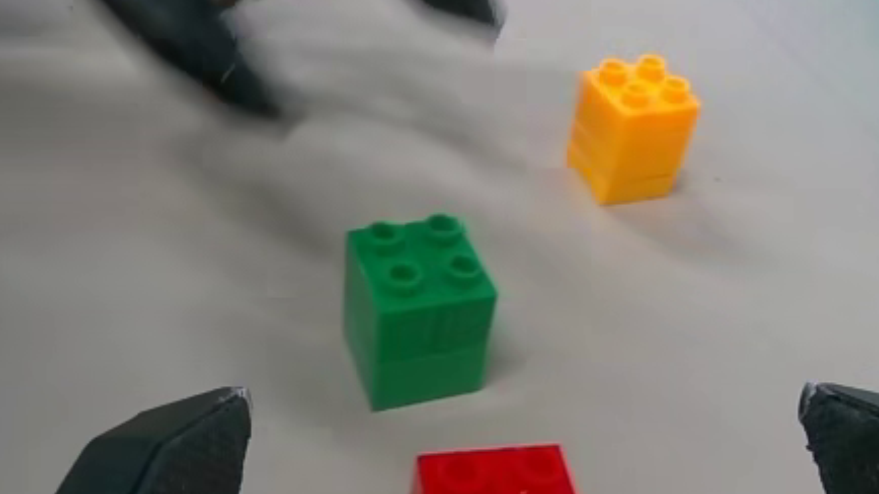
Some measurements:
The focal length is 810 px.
Relative to the small studded yellow-orange plastic cube located at <634, 118>, is steering to the right a move toward or away from it?
[A] away from
[B] toward
Answer: B
Which half of the picture would contain the small studded yellow-orange plastic cube located at <634, 118>, left or right, after a flip that keeps the left and right edges where they are?
[A] left
[B] right
Answer: B
If the image is read out row by row starting from the top, is the green cube located at <418, 288> reached after the small studded yellow-orange plastic cube located at <634, 118>?
[A] yes
[B] no
Answer: A
